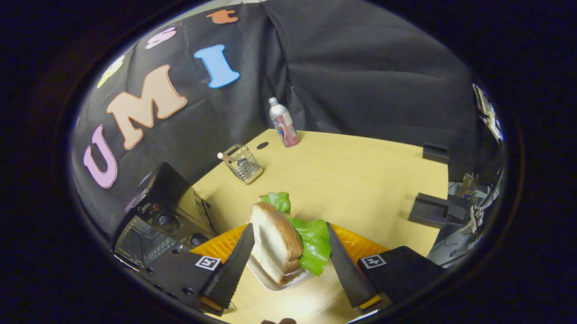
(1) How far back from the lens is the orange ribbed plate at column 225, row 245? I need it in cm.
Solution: 9.2
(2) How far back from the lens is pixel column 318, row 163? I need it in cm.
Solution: 37.7
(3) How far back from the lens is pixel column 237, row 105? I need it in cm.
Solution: 63.0
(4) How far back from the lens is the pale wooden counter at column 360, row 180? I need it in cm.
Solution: 28.1
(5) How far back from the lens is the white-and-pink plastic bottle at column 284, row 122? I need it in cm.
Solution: 45.9
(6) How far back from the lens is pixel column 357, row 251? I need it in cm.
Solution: 8.2
